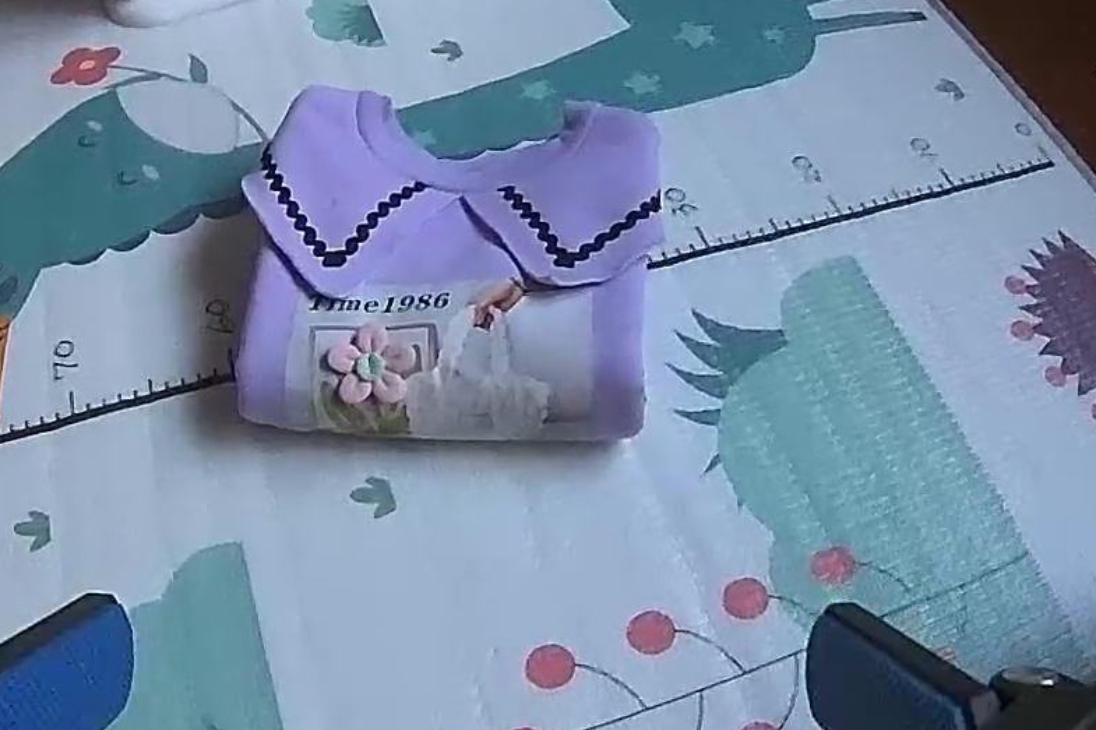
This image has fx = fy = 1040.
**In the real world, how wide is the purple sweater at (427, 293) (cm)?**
20

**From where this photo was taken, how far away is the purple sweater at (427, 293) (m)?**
0.52

